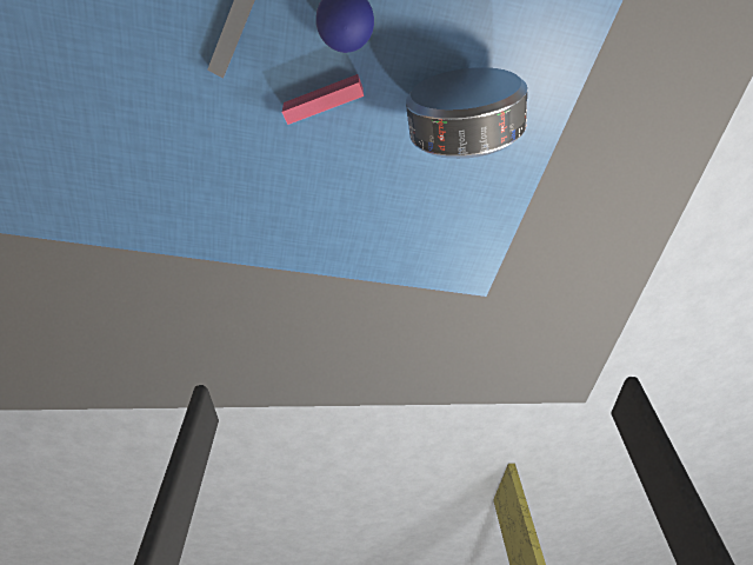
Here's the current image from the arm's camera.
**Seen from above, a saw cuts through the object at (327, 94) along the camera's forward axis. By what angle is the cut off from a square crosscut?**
Around 19 degrees

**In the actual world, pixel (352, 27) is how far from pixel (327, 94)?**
Around 5.7 cm

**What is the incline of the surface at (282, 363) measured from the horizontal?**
Around 0 degrees

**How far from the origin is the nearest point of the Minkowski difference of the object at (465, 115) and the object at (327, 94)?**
Around 3.3 cm

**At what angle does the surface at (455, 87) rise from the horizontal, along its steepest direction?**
Around 90 degrees

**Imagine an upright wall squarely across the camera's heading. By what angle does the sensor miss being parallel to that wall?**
Around 51 degrees

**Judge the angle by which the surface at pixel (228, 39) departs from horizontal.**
Around 0 degrees

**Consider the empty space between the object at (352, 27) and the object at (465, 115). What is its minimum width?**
Around 4.5 cm

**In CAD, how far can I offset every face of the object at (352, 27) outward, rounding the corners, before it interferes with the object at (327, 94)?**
Around 2.3 cm

